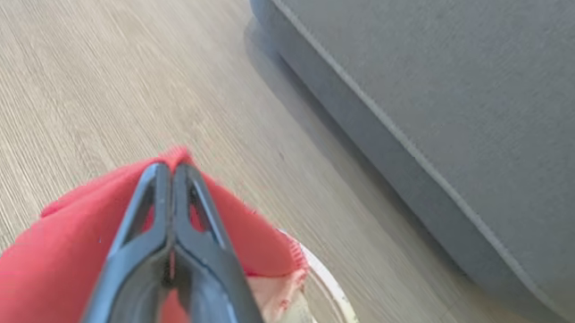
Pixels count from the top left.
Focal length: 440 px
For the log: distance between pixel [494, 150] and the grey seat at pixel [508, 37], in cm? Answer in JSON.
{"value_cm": 10.1}

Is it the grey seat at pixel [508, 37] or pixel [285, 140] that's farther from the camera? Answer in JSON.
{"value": "pixel [285, 140]"}

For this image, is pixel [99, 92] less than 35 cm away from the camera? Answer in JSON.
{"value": false}

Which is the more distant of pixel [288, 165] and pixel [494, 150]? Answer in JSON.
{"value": "pixel [288, 165]"}

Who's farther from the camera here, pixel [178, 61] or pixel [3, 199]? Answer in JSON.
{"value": "pixel [178, 61]"}

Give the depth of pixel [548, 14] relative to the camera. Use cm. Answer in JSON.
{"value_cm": 37.5}

